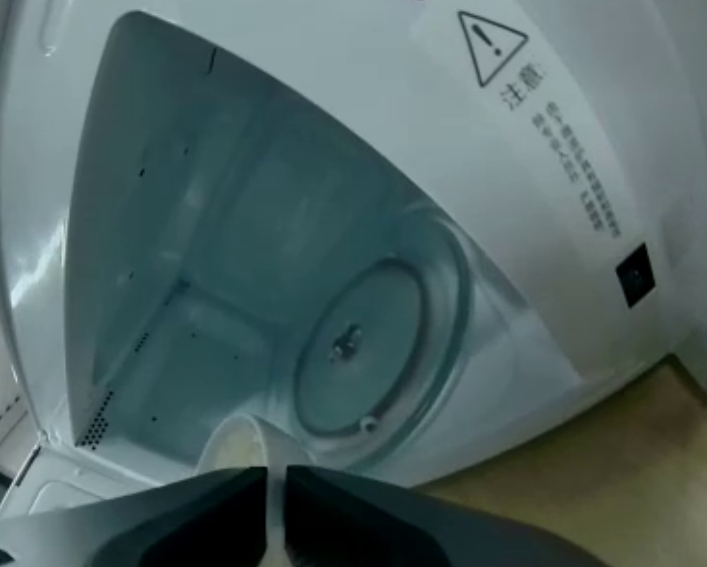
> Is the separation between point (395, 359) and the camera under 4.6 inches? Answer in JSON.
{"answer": false}
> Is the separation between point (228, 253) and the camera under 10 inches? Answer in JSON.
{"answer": false}
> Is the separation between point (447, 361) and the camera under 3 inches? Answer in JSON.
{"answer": false}
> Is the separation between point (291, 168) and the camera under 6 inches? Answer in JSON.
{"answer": false}
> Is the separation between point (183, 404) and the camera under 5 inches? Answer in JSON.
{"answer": false}
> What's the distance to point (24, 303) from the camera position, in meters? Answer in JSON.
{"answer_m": 0.06}
